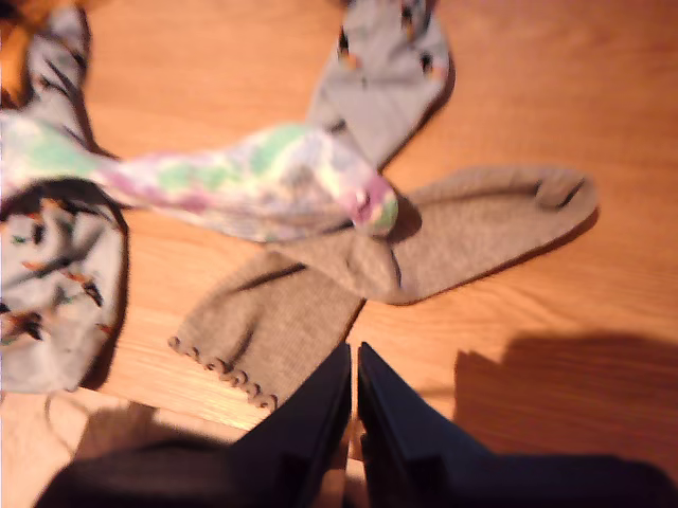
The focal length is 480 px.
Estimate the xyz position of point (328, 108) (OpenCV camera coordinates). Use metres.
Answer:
(-0.011, -0.091, 0.295)

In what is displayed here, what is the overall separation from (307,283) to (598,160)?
0.185m

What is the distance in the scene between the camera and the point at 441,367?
0.252m

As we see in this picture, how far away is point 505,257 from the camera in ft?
0.808

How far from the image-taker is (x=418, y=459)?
6.9 centimetres

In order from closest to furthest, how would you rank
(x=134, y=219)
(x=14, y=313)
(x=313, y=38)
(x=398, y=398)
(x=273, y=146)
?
(x=398, y=398), (x=273, y=146), (x=14, y=313), (x=134, y=219), (x=313, y=38)

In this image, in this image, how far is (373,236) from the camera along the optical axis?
0.824 feet

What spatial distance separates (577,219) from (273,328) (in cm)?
16.8

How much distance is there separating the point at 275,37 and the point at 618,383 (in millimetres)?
301

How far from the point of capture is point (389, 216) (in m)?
0.230

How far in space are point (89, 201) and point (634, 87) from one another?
33.9cm

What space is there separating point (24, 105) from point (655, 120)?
0.398m

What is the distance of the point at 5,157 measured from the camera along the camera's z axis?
269 millimetres

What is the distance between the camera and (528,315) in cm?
25.7

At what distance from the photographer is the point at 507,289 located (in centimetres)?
26.3

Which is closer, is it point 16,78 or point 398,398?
point 398,398

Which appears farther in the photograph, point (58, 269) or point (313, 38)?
point (313, 38)

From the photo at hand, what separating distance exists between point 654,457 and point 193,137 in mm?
315

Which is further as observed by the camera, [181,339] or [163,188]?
[181,339]

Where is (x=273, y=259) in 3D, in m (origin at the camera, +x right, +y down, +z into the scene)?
(-0.038, 0.002, 0.254)

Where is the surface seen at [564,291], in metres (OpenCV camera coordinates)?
(0.118, 0.019, 0.260)

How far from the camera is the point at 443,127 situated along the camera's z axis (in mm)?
301

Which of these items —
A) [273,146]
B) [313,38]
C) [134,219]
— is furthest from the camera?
[313,38]
